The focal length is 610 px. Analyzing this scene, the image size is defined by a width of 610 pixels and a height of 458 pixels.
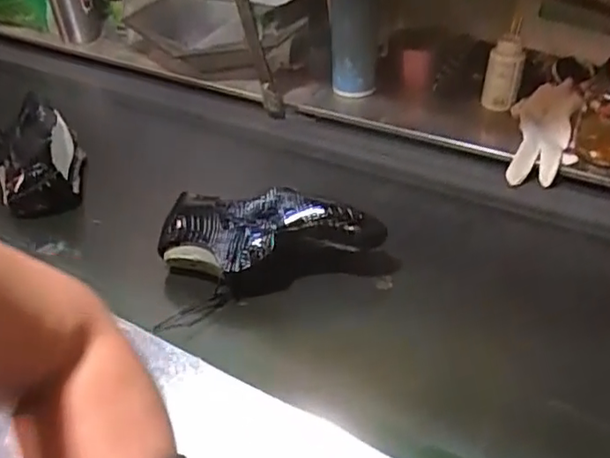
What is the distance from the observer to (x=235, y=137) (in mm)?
962

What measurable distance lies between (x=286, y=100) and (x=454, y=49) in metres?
0.29

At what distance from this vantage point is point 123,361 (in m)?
0.33

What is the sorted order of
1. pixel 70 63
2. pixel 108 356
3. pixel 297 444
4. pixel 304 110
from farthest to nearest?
pixel 70 63, pixel 304 110, pixel 297 444, pixel 108 356

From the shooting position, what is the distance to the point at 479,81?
97.9 cm

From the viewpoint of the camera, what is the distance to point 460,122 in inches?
38.61

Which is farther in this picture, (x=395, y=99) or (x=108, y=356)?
(x=395, y=99)

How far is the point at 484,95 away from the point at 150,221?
65.6cm

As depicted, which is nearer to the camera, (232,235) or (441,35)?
(232,235)

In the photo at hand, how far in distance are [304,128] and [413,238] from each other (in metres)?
0.31

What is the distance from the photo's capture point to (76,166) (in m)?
0.87

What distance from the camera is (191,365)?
551mm

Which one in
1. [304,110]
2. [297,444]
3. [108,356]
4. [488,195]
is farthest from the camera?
[304,110]

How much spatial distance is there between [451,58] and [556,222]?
391 mm

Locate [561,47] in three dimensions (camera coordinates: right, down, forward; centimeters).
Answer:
(37.3, -26.4, 88.4)

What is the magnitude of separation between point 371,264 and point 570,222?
264 mm

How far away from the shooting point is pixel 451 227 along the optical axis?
0.75 meters

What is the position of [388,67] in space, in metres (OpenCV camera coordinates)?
(0.135, -0.263, 0.990)

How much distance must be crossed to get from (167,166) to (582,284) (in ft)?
2.31

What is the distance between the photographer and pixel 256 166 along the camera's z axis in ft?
3.13

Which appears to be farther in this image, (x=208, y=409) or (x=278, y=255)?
(x=278, y=255)

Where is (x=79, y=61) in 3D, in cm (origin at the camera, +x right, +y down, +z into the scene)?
(-42.4, -31.6, 114.6)

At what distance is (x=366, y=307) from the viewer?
66.7 cm
